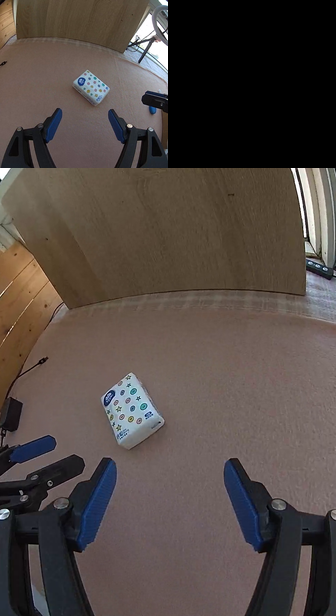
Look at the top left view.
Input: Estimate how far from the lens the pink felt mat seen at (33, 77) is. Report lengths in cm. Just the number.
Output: 18.1
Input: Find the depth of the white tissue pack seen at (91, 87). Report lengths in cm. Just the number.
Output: 17.6
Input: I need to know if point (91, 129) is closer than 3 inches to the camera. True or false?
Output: False.
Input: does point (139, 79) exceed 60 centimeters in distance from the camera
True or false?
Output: False.
